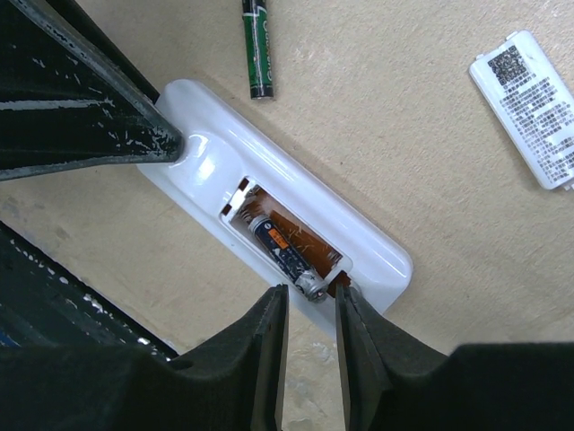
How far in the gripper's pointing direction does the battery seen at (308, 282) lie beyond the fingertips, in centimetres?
0.7 cm.
